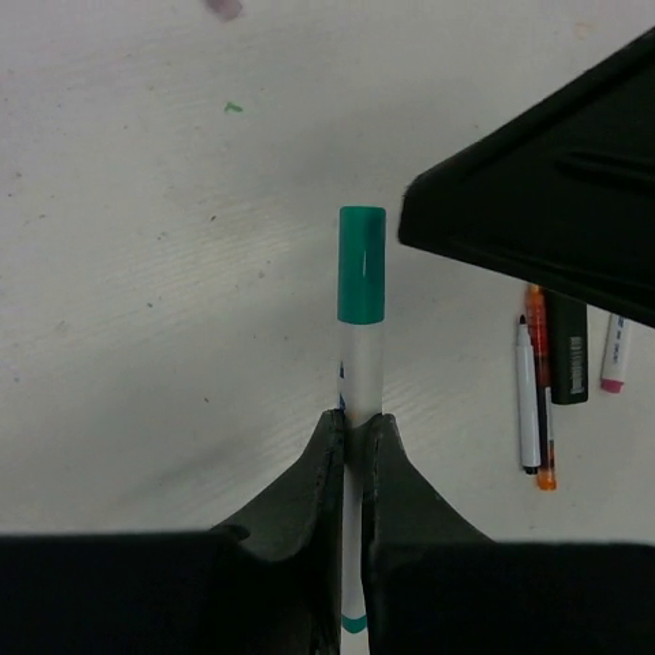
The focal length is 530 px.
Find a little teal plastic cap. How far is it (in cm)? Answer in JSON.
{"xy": [360, 224], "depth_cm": 13.3}
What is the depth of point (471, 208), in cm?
10.5
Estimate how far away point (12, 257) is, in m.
0.205
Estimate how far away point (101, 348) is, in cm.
21.6
